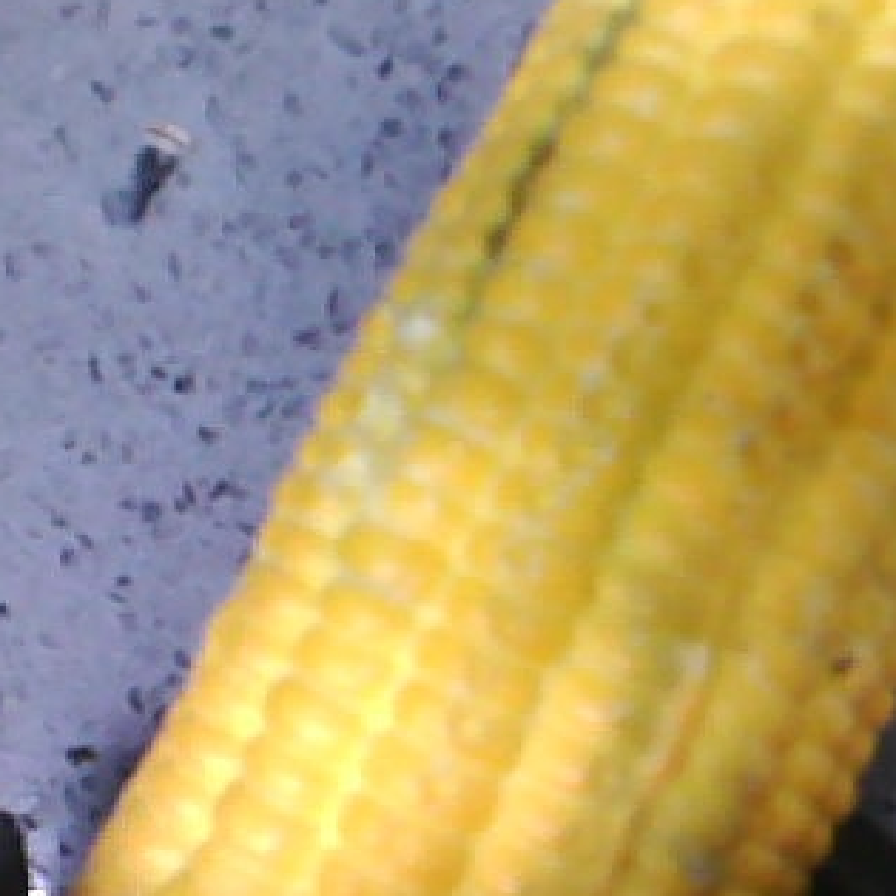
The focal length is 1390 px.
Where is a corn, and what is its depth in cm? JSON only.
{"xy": [462, 840], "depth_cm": 8.6}
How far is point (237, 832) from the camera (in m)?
0.089
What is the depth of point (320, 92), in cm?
14.6
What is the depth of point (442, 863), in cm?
8.6
